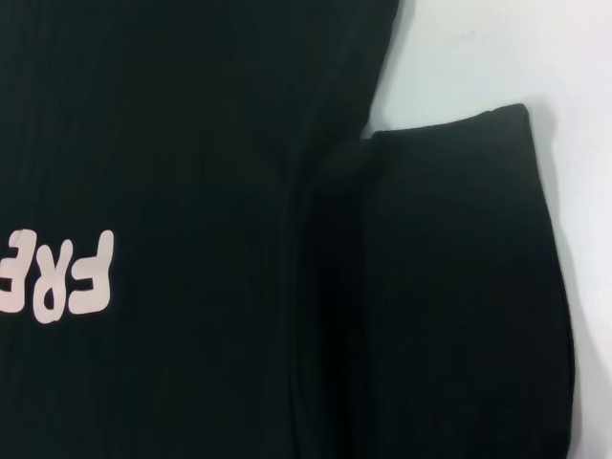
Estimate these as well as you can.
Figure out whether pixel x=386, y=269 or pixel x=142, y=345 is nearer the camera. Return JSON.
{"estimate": "pixel x=386, y=269"}
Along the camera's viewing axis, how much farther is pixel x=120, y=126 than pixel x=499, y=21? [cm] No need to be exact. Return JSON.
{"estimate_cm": 12}
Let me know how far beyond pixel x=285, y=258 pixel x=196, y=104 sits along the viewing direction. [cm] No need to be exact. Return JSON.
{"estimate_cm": 8}
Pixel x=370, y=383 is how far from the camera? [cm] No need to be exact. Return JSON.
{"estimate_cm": 23}
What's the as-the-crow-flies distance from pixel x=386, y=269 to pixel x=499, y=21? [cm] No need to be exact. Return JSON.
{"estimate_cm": 11}
